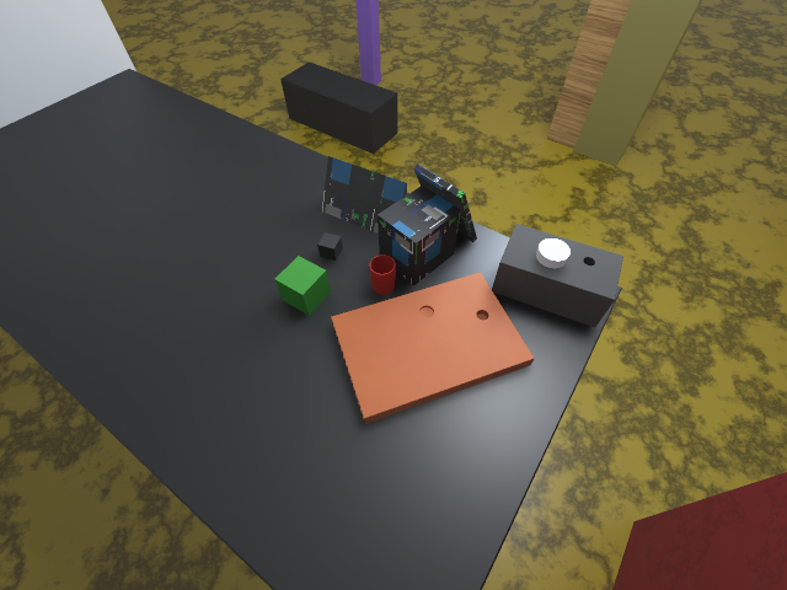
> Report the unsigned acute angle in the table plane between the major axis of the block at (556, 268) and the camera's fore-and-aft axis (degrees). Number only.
64
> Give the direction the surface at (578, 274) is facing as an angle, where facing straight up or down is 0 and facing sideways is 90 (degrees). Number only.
0
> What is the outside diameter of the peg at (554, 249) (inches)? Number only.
1.5
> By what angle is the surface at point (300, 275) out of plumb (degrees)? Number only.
90
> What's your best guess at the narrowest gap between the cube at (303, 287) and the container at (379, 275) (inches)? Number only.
2.2
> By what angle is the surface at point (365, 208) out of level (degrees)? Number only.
64
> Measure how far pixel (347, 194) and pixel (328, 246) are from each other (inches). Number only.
3.8
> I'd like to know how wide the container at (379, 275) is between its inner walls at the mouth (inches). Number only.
1.2
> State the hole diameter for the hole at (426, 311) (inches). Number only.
0.7
